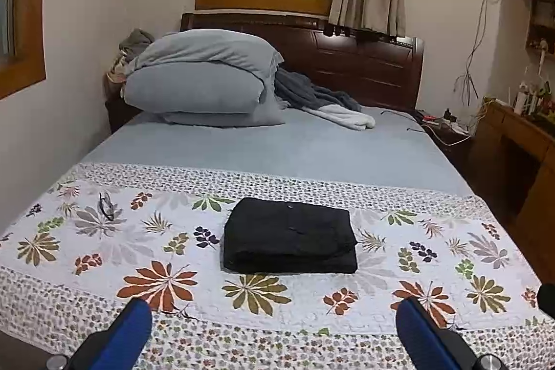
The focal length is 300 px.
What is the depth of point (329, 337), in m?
0.56
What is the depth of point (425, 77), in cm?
199.5
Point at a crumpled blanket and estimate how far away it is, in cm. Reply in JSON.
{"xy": [321, 101], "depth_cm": 167.4}
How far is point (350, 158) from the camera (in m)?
1.26
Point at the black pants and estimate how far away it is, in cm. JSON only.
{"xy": [290, 234], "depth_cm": 73.2}
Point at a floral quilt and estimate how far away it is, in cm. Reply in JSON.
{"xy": [154, 282], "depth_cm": 61.9}
